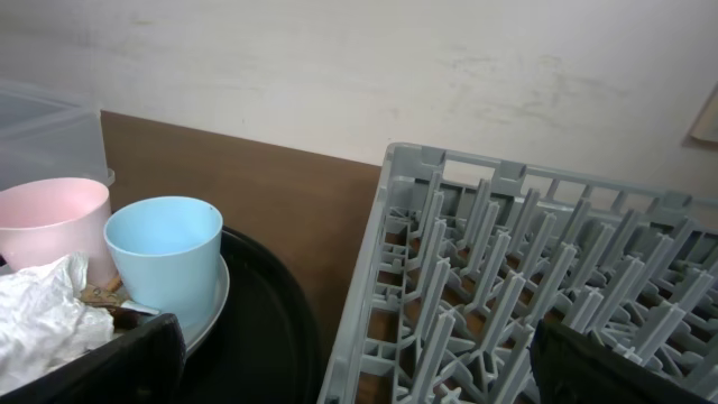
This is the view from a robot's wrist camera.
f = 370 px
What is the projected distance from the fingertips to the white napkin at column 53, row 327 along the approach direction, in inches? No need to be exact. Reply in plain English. Depth-wise, along the approach, the white napkin lies in front of the fingers by 4 in.
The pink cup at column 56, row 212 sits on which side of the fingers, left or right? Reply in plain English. For alignment with the pink cup at column 56, row 212, the direction of travel is left.
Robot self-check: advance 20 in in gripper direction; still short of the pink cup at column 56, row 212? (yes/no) no
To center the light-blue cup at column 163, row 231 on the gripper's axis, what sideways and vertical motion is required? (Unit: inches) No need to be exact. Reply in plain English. The alignment correction needed for the light-blue cup at column 163, row 231 in the gripper's own frame is 6 in to the left and 3 in down.
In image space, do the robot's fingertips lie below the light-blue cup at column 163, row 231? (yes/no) Yes.
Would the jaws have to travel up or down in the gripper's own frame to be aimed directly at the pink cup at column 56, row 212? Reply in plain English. For pointing at the pink cup at column 56, row 212, the required vertical shift in the gripper's own frame is down.
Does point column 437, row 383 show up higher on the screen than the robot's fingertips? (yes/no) No.
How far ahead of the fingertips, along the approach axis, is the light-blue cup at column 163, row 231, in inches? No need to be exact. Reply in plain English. The axial distance from the jaws to the light-blue cup at column 163, row 231 is 7 in.
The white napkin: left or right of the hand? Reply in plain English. Horizontally, the white napkin is offset from the gripper to the left.
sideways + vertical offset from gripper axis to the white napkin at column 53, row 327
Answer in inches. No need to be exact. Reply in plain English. The alignment correction needed for the white napkin at column 53, row 327 in the tool frame is 7 in to the left and 4 in down.
